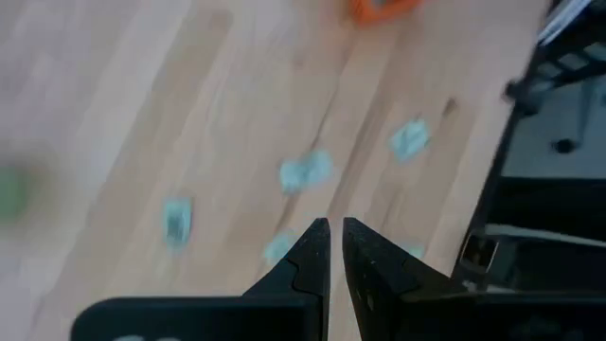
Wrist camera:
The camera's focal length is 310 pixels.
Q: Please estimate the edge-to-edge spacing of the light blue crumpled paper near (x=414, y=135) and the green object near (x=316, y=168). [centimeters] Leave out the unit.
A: 7.8
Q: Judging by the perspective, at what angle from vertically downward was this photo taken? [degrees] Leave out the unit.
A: 11
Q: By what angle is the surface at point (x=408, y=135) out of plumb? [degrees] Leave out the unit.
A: 90
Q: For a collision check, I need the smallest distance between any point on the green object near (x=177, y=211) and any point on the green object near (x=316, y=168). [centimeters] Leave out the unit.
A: 10.1
